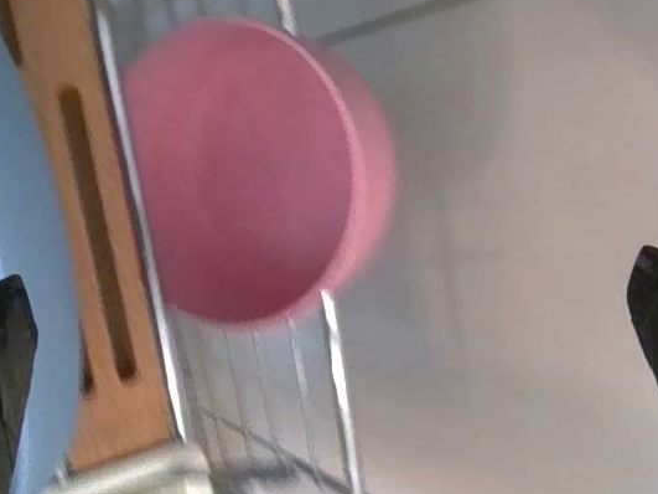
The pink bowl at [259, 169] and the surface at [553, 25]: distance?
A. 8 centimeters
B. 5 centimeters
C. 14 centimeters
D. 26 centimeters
C
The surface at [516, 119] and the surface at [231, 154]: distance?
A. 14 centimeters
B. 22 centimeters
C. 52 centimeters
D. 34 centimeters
A
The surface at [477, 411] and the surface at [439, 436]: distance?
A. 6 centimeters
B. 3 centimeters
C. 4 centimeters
C
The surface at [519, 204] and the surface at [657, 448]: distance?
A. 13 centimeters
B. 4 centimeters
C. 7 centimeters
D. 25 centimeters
A
